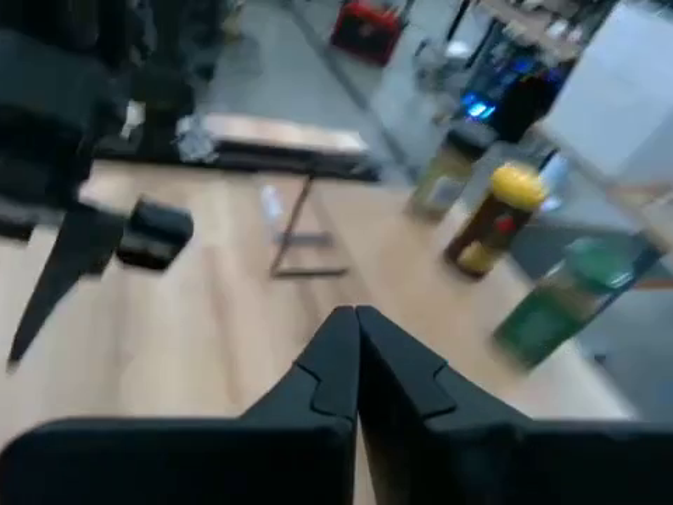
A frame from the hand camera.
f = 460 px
Which is further into the scene, the point at column 115, row 267 or the point at column 485, row 241?
point at column 115, row 267
Camera-to-point at column 511, row 361 range? Answer in m. A rough figure will do. Leave out the unit.
0.39
Report the point-to-point distance between the point at column 511, row 361 and the point at column 115, row 267. Answer in m. A rough figure will do. Leave out the unit.
0.42
Between the point at column 157, row 292 and the point at column 485, row 241, what's the distance? Answer in m. A rough figure will do. Leave out the unit.
0.35
Find the depth of the point at column 352, row 162. Answer in m. A rough figure will do. Leave out the unit.
0.85
Please identify which of the point at column 111, row 361 and the point at column 620, row 232 is nearest the camera.
point at column 111, row 361
